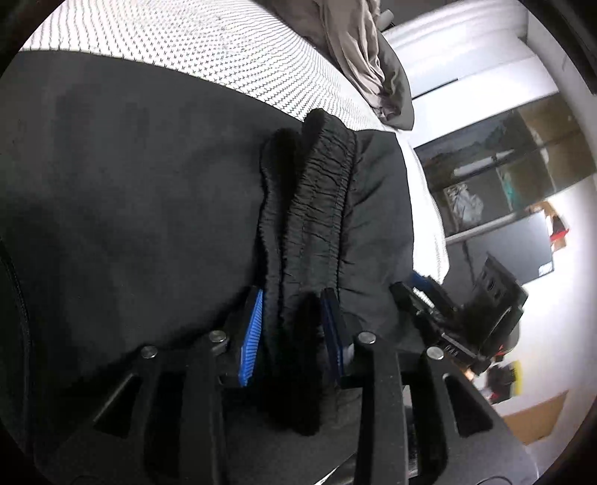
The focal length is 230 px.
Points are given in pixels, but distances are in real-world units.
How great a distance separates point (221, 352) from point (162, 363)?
25 millimetres

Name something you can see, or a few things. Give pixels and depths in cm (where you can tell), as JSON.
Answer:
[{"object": "gathered elastic waistband", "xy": [321, 194], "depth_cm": 14.3}, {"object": "cardboard box", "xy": [534, 422]}]

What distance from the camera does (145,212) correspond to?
99 millimetres

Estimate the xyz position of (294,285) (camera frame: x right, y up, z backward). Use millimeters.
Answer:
(0, -28, -136)

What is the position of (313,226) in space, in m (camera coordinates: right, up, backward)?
(0.012, 0.007, -0.142)

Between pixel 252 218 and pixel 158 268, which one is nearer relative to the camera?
pixel 158 268

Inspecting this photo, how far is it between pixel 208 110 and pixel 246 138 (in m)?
0.04

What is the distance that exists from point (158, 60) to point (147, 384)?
20.5 centimetres

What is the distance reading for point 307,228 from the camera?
141 mm

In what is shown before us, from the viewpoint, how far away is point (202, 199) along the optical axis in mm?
123

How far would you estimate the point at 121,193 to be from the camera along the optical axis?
9.1 centimetres

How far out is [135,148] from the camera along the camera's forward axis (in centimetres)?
10.0

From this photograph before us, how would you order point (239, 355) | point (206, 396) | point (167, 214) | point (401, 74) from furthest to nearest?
1. point (401, 74)
2. point (167, 214)
3. point (239, 355)
4. point (206, 396)

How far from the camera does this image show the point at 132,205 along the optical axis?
0.308 feet

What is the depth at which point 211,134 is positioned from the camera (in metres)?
0.14

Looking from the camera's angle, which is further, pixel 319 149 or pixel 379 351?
pixel 319 149

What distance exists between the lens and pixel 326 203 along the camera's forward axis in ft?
0.47

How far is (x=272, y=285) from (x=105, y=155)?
0.12 m
